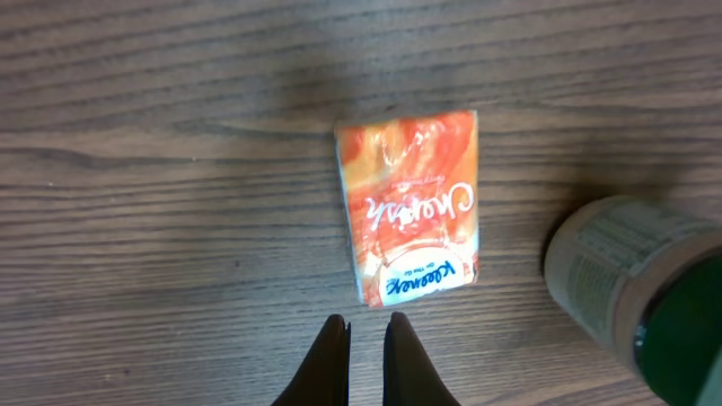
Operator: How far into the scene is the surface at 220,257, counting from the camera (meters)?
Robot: approx. 0.166 m
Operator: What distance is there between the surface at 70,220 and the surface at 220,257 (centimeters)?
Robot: approx. 6.3 cm
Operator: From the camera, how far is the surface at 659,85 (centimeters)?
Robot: approx. 16.2 cm
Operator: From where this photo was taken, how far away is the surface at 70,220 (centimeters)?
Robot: approx. 15.3 cm
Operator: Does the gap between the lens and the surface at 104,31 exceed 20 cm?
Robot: no
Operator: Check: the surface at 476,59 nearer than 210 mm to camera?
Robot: yes
